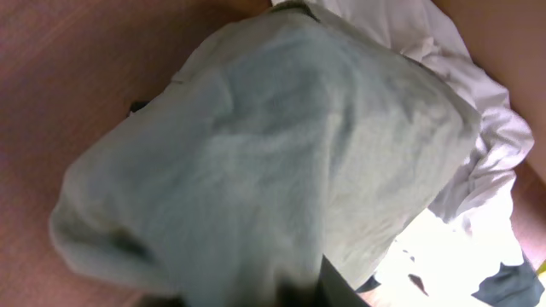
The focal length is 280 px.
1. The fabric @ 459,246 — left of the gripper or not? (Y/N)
N
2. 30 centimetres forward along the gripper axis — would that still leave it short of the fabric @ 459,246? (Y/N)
N
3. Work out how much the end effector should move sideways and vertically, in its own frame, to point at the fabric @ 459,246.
right by 23.8 centimetres and down by 18.1 centimetres
